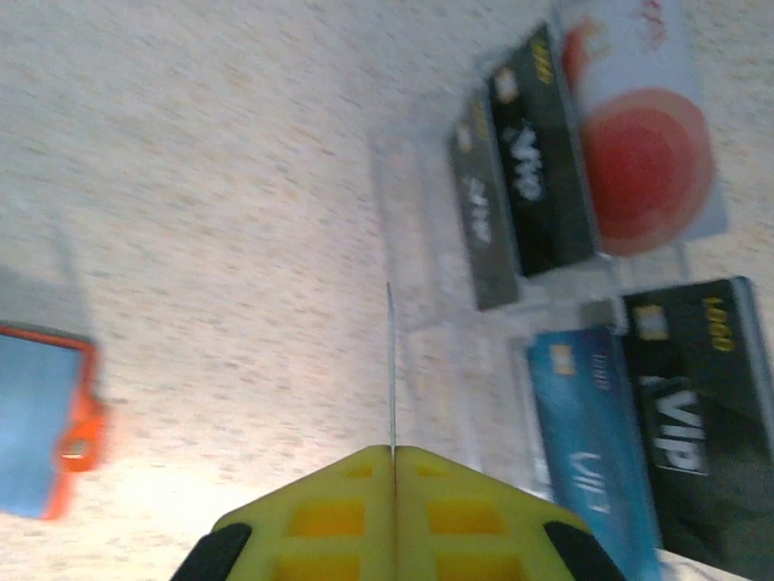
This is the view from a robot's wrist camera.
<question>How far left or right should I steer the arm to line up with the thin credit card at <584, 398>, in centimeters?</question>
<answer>Probably 6.7cm right.</answer>
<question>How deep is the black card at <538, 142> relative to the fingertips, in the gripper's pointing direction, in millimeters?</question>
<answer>Looks like 111mm.</answer>
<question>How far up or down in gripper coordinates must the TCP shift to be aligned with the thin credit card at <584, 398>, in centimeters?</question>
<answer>You'd move 3.4cm down.</answer>
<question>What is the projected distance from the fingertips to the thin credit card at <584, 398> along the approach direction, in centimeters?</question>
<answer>6.5cm.</answer>
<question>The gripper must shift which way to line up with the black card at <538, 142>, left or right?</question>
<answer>Right!</answer>
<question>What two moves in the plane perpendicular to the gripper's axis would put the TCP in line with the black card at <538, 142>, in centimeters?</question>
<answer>Move 5.3cm right and 4.6cm up.</answer>
